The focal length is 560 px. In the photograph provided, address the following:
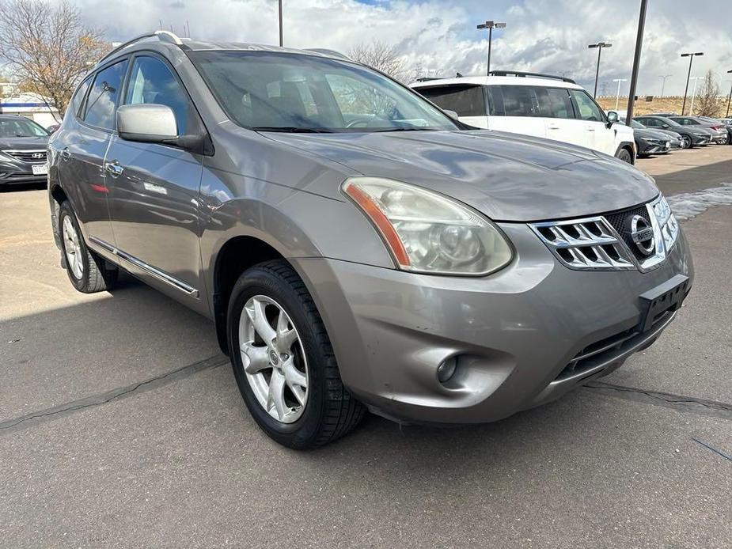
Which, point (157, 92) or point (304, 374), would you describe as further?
point (157, 92)

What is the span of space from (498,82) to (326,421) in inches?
336

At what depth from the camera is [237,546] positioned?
1.85 meters

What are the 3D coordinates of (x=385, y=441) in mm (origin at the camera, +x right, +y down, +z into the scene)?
(85, 716, 2408)

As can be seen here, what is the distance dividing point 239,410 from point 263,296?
2.45ft

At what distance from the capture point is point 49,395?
9.28ft

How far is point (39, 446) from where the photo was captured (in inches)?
94.0

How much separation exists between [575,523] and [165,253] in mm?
2195

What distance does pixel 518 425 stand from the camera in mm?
2502

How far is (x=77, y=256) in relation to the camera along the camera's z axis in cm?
448

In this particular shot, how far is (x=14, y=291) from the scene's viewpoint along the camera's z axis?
4.53m

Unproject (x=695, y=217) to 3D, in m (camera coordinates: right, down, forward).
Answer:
(4.46, -0.77, 7.62)

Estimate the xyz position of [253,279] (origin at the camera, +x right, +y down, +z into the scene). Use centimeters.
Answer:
(-44, 2, 221)

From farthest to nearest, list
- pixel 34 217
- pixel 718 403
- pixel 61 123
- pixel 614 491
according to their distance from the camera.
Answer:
pixel 34 217 → pixel 61 123 → pixel 718 403 → pixel 614 491

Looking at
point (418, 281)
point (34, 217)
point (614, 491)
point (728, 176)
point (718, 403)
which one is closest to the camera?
point (418, 281)

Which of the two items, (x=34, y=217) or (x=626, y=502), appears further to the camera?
(x=34, y=217)

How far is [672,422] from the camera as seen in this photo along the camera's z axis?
8.29 ft

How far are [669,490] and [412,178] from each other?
58.5 inches

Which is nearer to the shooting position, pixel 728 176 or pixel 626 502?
pixel 626 502

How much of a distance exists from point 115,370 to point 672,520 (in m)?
2.71

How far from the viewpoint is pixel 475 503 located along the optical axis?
6.66ft

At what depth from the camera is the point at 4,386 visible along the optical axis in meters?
2.93

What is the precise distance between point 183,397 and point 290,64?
189 cm
